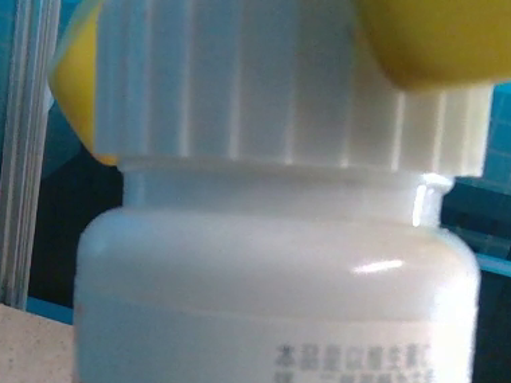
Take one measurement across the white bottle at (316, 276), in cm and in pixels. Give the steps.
Physical span ≈ 4.1 cm
Edges: (78, 261), (476, 287)
Span in pixels = √((476 - 78)² + (287 - 261)²) = 399 px
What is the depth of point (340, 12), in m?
0.045
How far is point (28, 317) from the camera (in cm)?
70.1
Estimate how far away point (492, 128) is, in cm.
60.8
